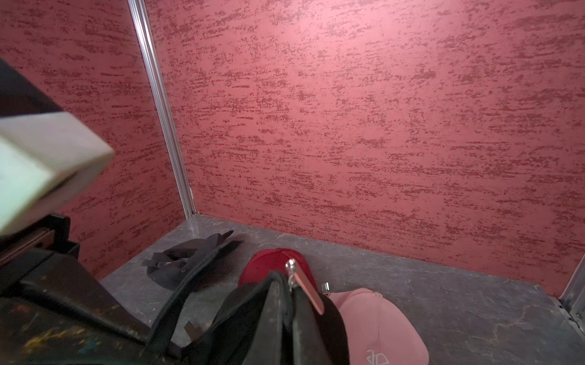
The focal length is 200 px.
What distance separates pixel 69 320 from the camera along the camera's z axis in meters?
0.088

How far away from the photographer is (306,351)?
6.3 cm

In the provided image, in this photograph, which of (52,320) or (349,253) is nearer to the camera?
(52,320)

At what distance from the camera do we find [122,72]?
660 mm

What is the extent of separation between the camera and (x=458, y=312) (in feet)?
1.483

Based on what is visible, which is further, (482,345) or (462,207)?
(462,207)

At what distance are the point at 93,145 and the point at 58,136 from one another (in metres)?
0.011

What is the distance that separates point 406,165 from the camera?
51.5 centimetres

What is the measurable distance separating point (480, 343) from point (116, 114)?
107.9 centimetres

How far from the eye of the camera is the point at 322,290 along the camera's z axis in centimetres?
51.6

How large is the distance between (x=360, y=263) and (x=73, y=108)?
2.960 feet

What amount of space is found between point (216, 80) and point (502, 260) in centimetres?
91.2

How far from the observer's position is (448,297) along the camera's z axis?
1.588ft

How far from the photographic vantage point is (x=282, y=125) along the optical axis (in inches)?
24.16

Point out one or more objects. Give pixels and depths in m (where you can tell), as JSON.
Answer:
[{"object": "buckle", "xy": [289, 264]}, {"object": "pink cap", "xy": [373, 318], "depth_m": 0.386}]

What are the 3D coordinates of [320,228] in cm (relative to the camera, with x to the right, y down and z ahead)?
(10.8, 15.7, 69.2)

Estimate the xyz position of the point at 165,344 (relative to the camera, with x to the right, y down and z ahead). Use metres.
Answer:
(-0.063, 0.079, 0.104)

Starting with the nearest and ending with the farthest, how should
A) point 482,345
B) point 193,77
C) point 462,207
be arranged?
point 482,345 < point 462,207 < point 193,77
